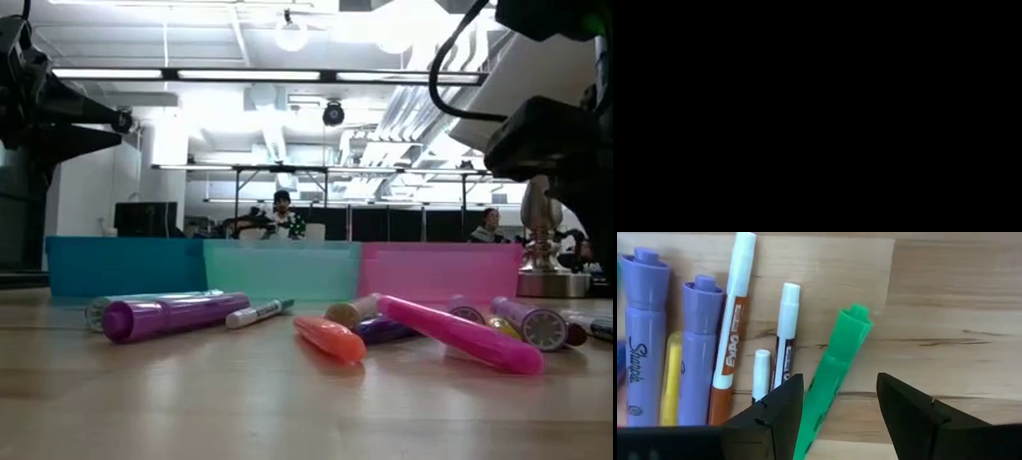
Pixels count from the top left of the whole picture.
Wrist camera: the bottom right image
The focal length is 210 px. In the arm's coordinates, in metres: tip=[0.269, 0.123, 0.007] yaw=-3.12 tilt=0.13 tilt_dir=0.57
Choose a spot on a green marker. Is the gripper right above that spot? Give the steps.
Green marker: at (835, 367)
Spot straight below the gripper: (842, 375)
Error right in the picture: about -0.004 m
Error up in the picture: about 0.005 m
Picture right, in the arm's axes = (cos(yaw), sin(yaw)) = (cos(-3.12), sin(-3.12)) = (-1.000, -0.022)
Picture up, in the arm's axes = (-sin(yaw), cos(yaw)) = (0.022, -1.000)
Move = error right * picture right + error up * picture up = -0.004 * (-1.000, -0.022) + 0.005 * (0.022, -1.000) = (0.004, -0.005) m
New position = tip + move = (0.269, 0.123) + (0.004, -0.005) = (0.273, 0.118) m
Distance to move = sqrt(0.004^2 + (-0.005)^2) = 0.006 m
Lined up (within 0.02 m)? 0.006 < 0.02, so yes
